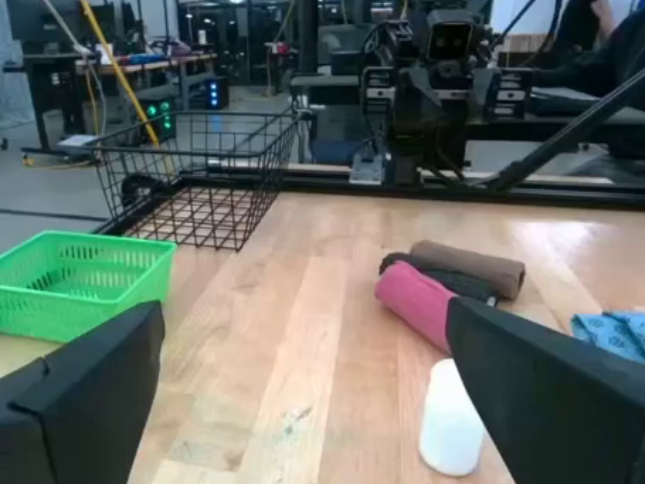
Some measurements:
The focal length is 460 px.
the white bottle located at (451, 439) L/R = Right
fingertips to the white bottle located at (451, 439) along approach axis = 10.4 centimetres
